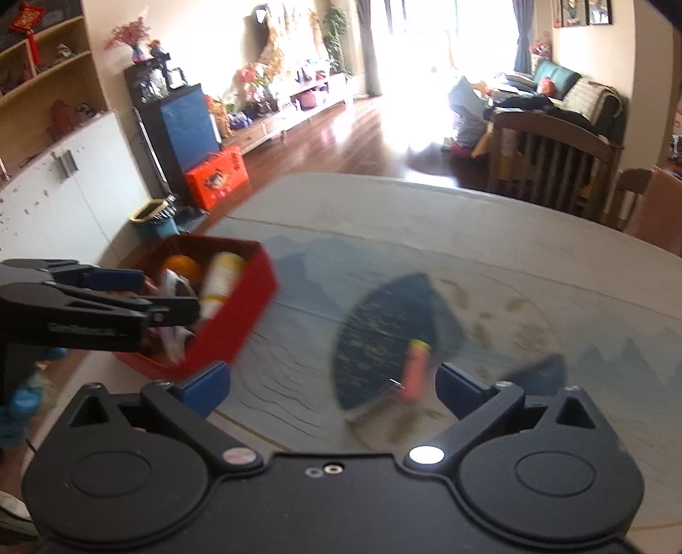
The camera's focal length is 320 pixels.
**Question:** What is the true 3D distance from the mat at x=490, y=324 to point x=274, y=65? Give it in centimeters. A rough figure will do. Just the number.
**Answer:** 346

**Question:** How far from the camera would you say point x=598, y=386 is? Give it in centimeters. A rough figure will do. Just the number.
**Answer:** 23

**Question:** In terms of depth, which comes first from the camera: point x=445, y=229 or the pink tube at x=416, y=371?
**Answer:** pink tube at x=416, y=371

**Question:** Point x=308, y=218 farther than the mat at x=490, y=324 by? Give it in centimeters. A rough figure will do. Just the number.
**Answer:** 18

**Question:** At what distance from the camera does point x=605, y=284 appear? Give it in centimeters. A rough figure will do. Just the number.
**Answer:** 31

**Question:** Which is nearer in depth, point x=162, y=414 or point x=274, y=65?
**Answer:** point x=162, y=414

**Question:** I'd like to know the distance between point x=598, y=386 and the pink tube at x=416, y=371. Give it in centimeters. A rough figure will do. Just the number.
**Answer:** 20

**Question:** Estimate the camera's range to point x=126, y=191. Give it in centimeters. A rough figure will do. Just the number.
**Answer:** 160

